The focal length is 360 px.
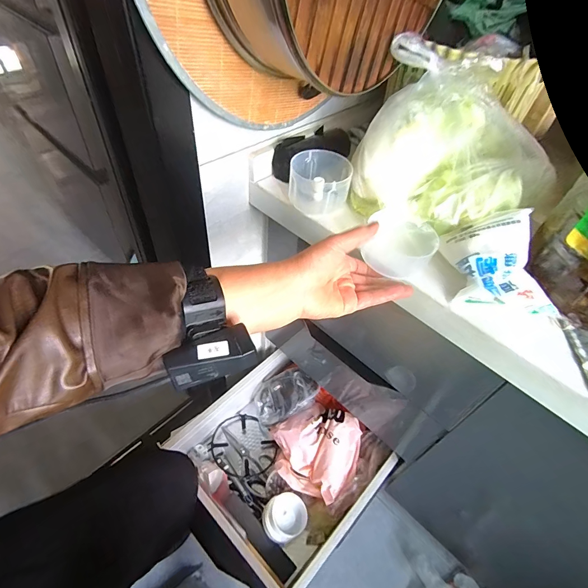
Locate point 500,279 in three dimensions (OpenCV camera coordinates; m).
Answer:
(0.237, -0.016, 0.407)

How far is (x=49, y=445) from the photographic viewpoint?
3.168 ft

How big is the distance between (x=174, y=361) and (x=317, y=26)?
334 mm

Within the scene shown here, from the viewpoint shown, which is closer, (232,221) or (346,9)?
(346,9)

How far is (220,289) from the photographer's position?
12.30 inches

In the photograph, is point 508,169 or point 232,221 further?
point 232,221

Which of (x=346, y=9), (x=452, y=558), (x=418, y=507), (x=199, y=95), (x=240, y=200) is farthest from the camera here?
(x=418, y=507)

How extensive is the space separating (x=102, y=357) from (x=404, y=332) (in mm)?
898

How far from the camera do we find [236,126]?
48.3cm

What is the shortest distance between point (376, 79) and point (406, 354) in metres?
0.739

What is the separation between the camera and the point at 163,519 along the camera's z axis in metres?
0.480

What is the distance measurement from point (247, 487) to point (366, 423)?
312 millimetres

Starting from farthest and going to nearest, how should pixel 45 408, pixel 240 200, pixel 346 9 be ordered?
pixel 240 200, pixel 346 9, pixel 45 408

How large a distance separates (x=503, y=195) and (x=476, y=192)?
3.0 centimetres

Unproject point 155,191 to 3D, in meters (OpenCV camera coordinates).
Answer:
(-0.194, -0.143, 0.497)

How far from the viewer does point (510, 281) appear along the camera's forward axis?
40.4 cm

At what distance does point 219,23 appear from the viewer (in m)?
0.368

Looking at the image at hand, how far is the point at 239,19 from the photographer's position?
370 millimetres

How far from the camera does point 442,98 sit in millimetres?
440

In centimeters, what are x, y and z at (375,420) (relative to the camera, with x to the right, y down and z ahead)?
(19.9, 30.9, 87.0)

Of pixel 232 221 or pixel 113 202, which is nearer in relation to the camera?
pixel 232 221

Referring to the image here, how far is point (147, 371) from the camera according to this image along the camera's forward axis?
0.281 meters

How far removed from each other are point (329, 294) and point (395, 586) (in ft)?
2.780
